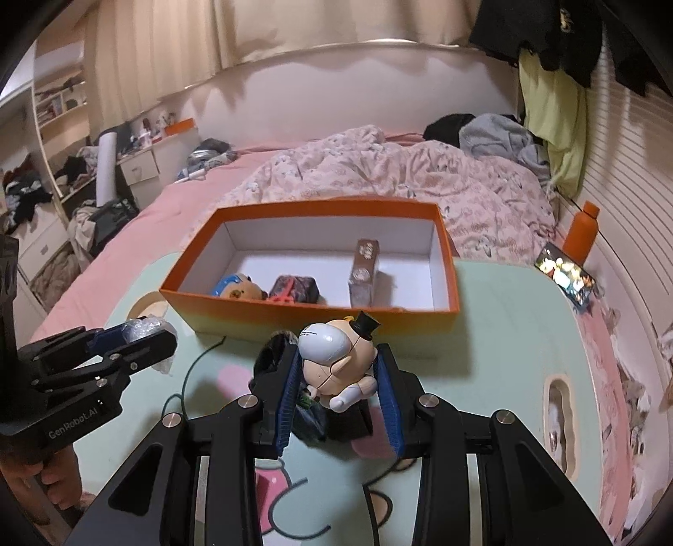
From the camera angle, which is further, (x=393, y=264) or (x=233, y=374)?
(x=393, y=264)

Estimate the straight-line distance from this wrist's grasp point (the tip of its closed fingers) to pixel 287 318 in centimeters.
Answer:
6.1

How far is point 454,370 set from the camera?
0.614 ft

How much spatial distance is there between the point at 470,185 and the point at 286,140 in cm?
105.5

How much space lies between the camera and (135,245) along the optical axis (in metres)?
0.77

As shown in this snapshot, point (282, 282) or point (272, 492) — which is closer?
point (272, 492)

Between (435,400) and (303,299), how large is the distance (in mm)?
158

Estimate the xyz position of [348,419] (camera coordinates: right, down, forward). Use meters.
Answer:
(0.007, 0.082, 0.143)

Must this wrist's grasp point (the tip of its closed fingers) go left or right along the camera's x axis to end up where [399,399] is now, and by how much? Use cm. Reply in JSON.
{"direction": "right", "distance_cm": 2.0}

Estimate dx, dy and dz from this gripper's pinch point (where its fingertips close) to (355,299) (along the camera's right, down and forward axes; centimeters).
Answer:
(1.4, -2.5, 9.0)

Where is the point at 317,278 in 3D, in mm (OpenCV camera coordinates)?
(-20, -7, 271)

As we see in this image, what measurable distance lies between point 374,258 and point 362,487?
0.598 feet

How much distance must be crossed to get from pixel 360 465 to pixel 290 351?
0.11m

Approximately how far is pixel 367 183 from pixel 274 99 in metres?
0.99

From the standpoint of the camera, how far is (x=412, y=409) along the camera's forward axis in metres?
0.07

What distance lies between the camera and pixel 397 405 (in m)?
0.08

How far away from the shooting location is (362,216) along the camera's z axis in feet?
0.82

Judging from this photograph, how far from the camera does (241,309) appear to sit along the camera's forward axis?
0.585 ft

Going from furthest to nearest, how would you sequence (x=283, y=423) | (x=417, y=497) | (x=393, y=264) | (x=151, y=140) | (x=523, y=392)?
(x=151, y=140)
(x=393, y=264)
(x=523, y=392)
(x=417, y=497)
(x=283, y=423)

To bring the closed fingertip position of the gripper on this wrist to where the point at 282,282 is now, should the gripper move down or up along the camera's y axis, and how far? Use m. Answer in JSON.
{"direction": "up", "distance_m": 0.039}

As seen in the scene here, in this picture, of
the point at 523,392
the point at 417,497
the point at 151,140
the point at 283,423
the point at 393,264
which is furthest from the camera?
the point at 151,140

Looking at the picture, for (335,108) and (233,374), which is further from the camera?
(335,108)

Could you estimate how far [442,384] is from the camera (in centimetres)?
18.1

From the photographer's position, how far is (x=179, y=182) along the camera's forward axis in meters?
1.19

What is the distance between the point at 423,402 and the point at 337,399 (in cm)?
3.6

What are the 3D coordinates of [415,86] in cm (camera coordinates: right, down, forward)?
(37.2, -94.9, 92.4)

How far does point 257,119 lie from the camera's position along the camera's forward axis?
3.970 feet
